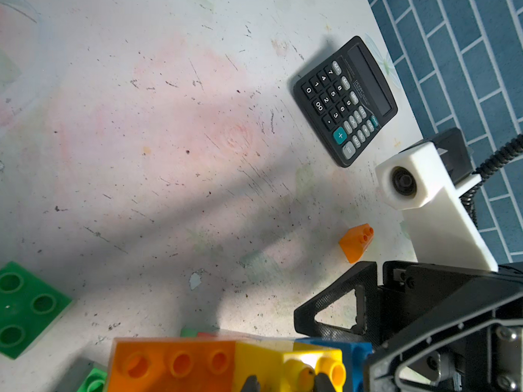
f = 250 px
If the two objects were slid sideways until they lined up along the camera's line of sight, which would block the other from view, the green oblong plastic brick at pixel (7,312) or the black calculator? The green oblong plastic brick.
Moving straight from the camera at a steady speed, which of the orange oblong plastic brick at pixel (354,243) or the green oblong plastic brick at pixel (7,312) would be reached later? The orange oblong plastic brick.
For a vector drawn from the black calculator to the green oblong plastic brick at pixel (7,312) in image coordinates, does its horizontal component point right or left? Left.
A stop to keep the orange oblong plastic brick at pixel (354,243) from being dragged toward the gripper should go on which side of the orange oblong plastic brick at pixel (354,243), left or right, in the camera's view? Left.
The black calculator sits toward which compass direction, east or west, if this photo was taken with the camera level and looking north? East.
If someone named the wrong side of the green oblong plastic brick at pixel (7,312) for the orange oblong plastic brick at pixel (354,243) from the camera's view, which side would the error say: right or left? Left.
